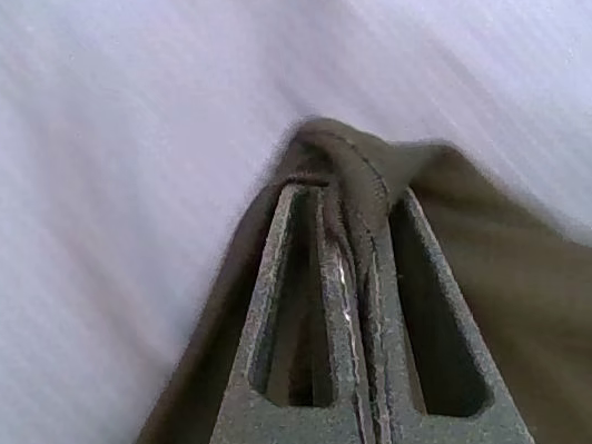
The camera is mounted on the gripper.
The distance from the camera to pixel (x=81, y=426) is 22.4 cm.
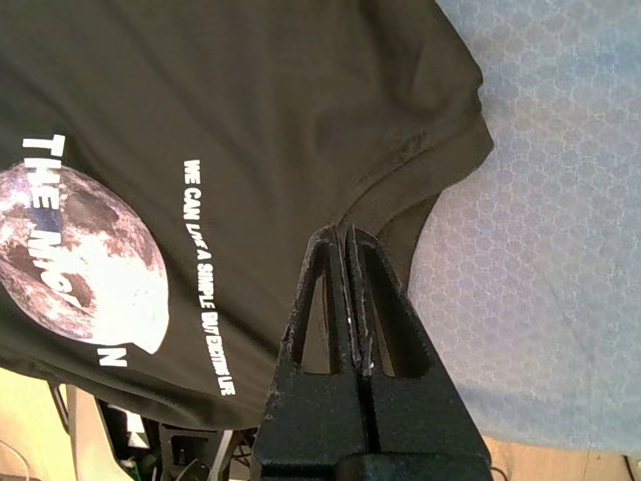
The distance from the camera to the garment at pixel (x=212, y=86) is 20.1 cm.
